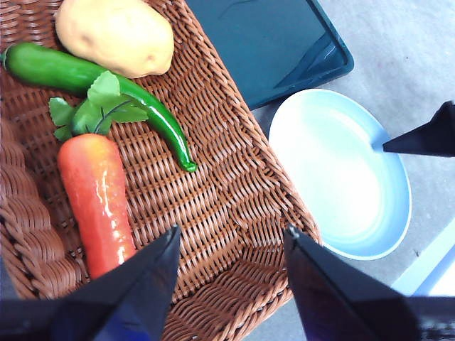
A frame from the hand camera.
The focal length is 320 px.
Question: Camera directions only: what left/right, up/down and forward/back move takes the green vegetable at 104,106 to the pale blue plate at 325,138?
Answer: 0.203 meters to the right, 0.007 meters down, 0.164 meters forward

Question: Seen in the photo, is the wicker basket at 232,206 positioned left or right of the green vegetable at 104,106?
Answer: right

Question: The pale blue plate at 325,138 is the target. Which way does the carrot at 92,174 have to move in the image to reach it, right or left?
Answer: right

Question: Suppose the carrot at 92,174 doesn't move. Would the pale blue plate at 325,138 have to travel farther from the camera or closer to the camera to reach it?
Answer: closer

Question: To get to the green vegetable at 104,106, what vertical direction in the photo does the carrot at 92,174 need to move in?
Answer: up

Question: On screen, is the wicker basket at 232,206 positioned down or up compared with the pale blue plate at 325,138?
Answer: down

